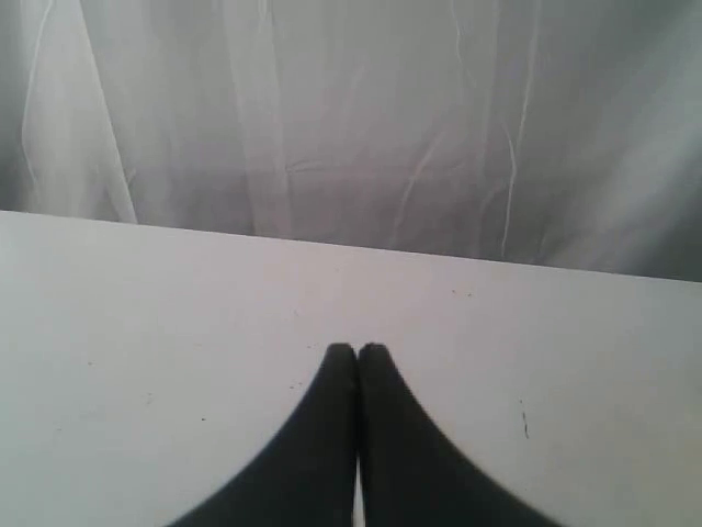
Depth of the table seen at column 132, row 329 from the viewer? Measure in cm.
about 57.0 cm
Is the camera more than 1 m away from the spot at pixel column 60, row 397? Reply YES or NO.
NO
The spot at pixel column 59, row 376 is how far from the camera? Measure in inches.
about 20.1 in
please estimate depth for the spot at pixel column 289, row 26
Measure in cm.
about 69.3 cm
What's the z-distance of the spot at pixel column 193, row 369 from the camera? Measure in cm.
about 52.0 cm
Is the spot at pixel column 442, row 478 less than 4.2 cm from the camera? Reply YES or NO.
NO
